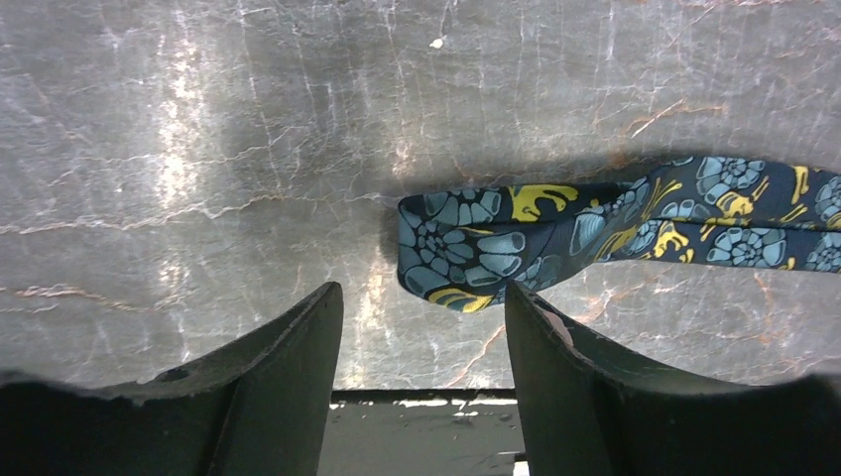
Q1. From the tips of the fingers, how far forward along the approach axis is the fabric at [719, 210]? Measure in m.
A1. 0.075m

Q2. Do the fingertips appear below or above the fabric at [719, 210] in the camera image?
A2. below

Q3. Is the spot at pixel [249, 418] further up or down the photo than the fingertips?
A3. down

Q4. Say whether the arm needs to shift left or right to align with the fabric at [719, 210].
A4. right

